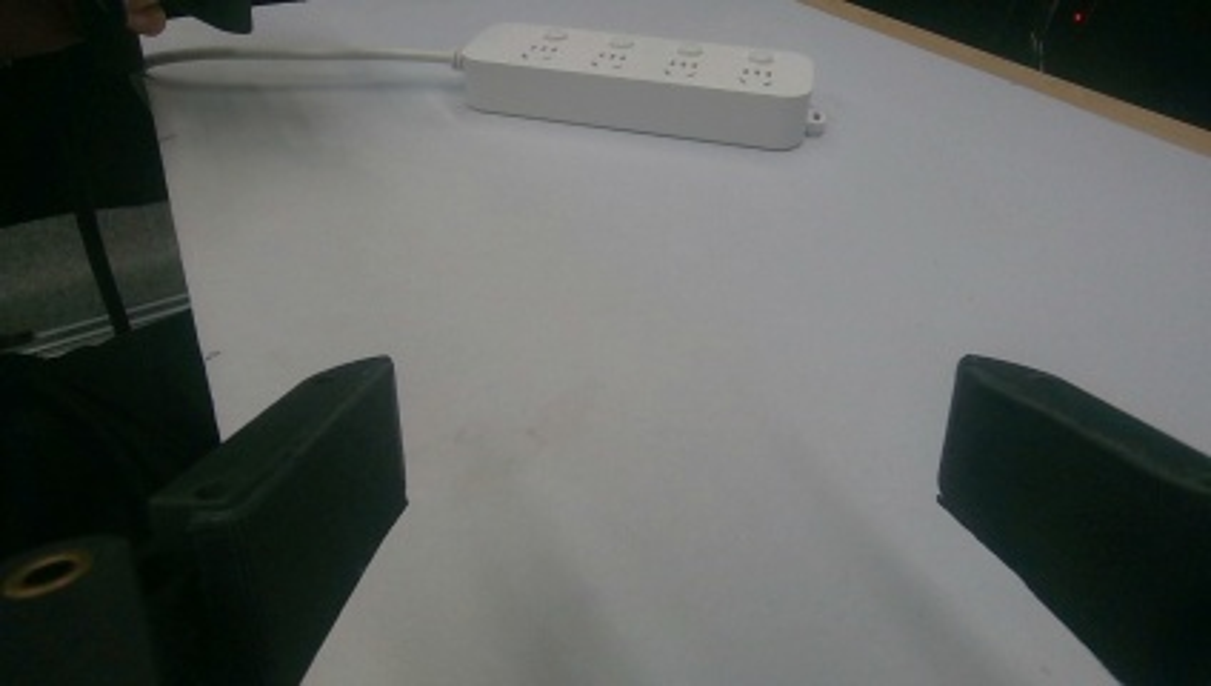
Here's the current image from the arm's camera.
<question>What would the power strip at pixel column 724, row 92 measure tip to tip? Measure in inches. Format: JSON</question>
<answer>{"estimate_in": 7.7}</answer>
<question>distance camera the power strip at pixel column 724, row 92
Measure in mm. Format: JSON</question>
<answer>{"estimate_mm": 328}</answer>
